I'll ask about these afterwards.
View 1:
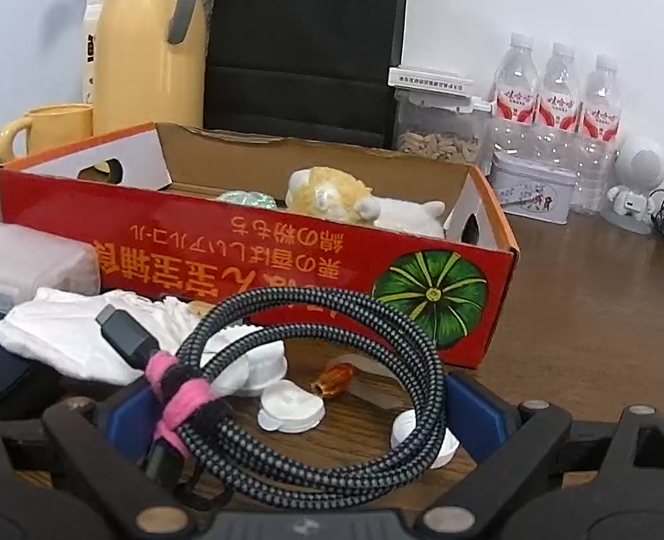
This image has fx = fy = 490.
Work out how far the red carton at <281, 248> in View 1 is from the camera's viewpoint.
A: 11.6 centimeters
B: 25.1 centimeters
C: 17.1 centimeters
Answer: B
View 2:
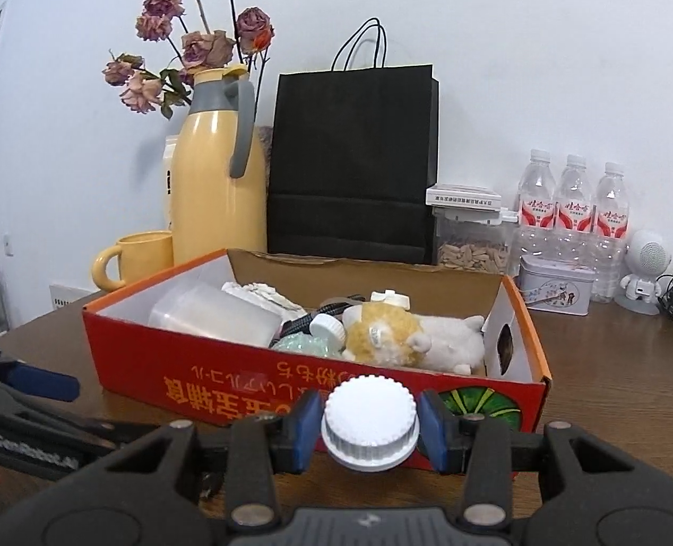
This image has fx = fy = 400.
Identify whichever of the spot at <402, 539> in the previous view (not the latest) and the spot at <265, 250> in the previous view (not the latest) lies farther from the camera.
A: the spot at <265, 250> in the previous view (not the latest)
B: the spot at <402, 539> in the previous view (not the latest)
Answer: A
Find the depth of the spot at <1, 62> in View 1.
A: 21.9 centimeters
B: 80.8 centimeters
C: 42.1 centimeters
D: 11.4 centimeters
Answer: B
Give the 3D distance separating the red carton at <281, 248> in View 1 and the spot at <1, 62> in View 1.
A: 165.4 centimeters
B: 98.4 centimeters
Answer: B
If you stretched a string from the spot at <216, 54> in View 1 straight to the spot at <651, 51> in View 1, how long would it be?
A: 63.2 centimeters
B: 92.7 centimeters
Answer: A
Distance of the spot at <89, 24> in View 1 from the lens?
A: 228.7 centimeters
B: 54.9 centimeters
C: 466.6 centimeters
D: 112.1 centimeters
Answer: B
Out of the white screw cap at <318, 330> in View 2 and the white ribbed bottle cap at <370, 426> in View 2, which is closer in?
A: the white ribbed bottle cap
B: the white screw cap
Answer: A
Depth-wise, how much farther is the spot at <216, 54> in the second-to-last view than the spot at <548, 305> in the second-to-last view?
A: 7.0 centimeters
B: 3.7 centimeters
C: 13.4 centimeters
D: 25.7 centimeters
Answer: D
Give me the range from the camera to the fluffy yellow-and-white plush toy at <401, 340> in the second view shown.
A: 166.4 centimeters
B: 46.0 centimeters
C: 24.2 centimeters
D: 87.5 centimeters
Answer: C
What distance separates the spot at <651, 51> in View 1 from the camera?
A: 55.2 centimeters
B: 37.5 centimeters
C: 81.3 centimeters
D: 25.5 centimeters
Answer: A
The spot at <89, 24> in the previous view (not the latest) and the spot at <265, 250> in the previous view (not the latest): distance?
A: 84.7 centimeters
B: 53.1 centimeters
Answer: B
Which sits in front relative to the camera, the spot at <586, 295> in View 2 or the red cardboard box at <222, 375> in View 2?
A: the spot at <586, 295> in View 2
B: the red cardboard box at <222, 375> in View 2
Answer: B
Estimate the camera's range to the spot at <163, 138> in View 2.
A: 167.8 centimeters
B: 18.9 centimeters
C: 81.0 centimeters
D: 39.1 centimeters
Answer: C
